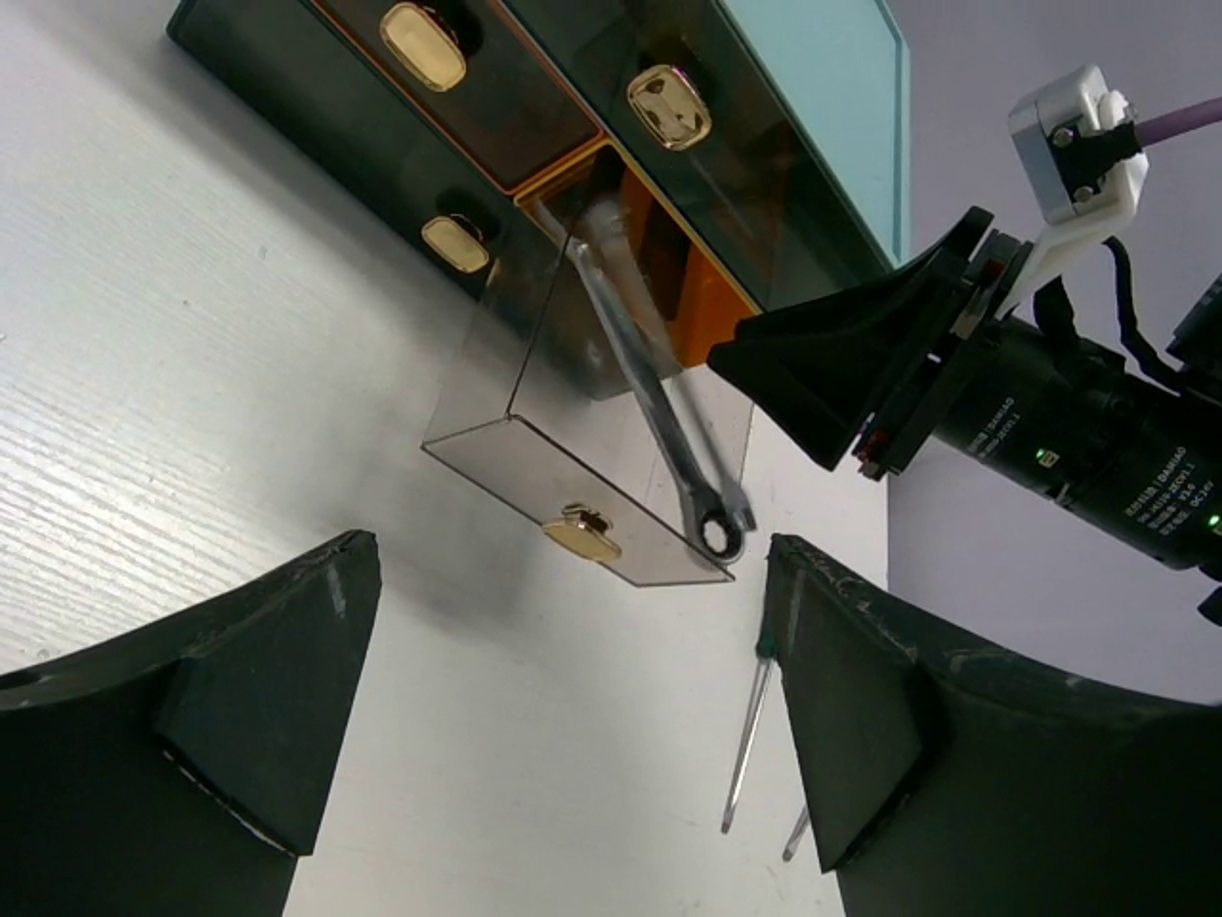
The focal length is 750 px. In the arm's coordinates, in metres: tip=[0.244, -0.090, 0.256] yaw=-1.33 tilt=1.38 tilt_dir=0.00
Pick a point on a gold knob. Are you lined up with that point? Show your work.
Gold knob: pixel (581, 535)
Where the gripper would land, going straight down: (114, 650)
Offset right in the picture ≈ 0.143 m
Offset up in the picture ≈ 0.058 m
Picture right, in the arm's axes = (cos(yaw), sin(yaw)) = (cos(-1.33), sin(-1.33)) = (0.238, -0.971)
Picture up, in the arm's axes = (-sin(yaw), cos(yaw)) = (0.971, 0.238)
Move = offset right × picture right + offset up × picture up = 0.143 × (0.238, -0.971) + 0.058 × (0.971, 0.238) = (0.090, -0.125) m
Goal = tip + move = (0.244, -0.090) + (0.090, -0.125) = (0.334, -0.215) m
Length of the move = √(0.090² + (-0.125)²) = 0.154 m
Lined up (within 0.02 m)? 0.154 ≥ 0.02, so no
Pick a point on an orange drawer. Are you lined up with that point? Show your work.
Orange drawer: pixel (659, 287)
Where the gripper would land, going straight down: (114, 650)
Offset right in the picture ≈ 0.219 m
Offset up in the picture ≈ 0.235 m
Picture right, in the arm's axes = (cos(yaw), sin(yaw)) = (cos(-1.33), sin(-1.33)) = (0.238, -0.971)
Picture up, in the arm's axes = (-sin(yaw), cos(yaw)) = (0.971, 0.238)
Move = offset right × picture right + offset up × picture up = 0.219 × (0.238, -0.971) + 0.235 × (0.971, 0.238) = (0.280, -0.157) m
Goal = tip + move = (0.244, -0.090) + (0.280, -0.157) = (0.524, -0.247) m
Length of the move = √(0.280² + (-0.157)²) = 0.321 m
Lined up (within 0.02 m)? 0.321 ≥ 0.02, so no
